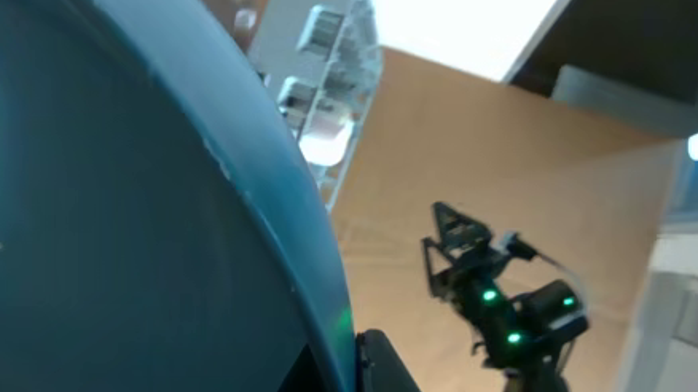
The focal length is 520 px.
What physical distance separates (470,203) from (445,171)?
0.091 metres

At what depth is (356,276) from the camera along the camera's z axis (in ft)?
3.847

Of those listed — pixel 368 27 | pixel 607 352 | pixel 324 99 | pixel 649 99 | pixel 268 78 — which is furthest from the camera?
pixel 649 99

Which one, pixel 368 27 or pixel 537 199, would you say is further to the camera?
pixel 537 199

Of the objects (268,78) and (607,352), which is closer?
(268,78)

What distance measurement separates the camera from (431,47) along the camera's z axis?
111.8 cm

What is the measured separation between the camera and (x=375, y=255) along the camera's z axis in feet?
3.844

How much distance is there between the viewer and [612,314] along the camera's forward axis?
1145 millimetres

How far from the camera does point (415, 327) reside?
115.9cm

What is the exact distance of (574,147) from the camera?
1164mm

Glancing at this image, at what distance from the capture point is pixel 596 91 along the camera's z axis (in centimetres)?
127.8

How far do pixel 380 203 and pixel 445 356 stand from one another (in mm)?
363

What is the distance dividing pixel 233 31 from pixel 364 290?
73.8 centimetres

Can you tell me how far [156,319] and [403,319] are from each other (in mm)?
1069

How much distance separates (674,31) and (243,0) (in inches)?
62.34

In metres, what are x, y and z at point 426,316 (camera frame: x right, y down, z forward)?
(0.170, 0.264, 1.158)

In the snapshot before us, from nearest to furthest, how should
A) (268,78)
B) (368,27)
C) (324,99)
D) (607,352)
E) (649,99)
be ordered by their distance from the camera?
(268,78) < (324,99) < (368,27) < (607,352) < (649,99)

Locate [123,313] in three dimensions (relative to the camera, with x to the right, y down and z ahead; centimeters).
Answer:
(-5.9, 3.1, 13.6)

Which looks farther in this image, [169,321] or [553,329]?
[553,329]

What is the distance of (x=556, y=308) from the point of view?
0.649 m

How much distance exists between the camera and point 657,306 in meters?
3.049

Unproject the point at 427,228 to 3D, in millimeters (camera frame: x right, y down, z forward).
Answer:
(176, 72, 1167)

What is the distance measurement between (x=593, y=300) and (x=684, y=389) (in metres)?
2.393
